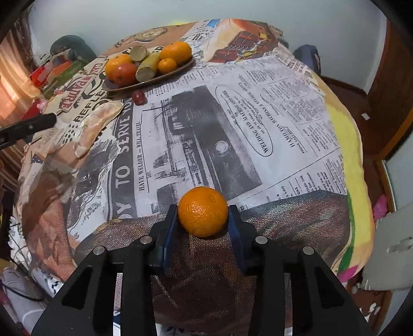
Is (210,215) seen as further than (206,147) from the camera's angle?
No

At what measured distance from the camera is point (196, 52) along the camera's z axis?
0.941ft

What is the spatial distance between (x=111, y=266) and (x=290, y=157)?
0.160 m

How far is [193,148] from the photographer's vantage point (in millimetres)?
157

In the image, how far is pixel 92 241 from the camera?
0.327 feet

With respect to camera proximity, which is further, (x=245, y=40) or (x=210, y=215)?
(x=245, y=40)

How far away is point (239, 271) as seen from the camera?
9.5cm

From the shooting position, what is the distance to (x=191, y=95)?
0.672ft

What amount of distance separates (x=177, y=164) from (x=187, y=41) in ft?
1.341

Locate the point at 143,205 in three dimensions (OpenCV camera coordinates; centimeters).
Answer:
(-5.0, 2.9, 12.9)

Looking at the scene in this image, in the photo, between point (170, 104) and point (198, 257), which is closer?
point (198, 257)

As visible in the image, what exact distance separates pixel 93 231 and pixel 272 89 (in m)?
0.270

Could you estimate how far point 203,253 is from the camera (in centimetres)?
10.4

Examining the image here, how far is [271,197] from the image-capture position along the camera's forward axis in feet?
0.398

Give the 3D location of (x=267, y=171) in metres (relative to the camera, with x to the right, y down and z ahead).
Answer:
(0.058, 0.001, 0.132)

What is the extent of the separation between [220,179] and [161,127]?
0.095 metres

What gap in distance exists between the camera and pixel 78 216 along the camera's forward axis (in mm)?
114
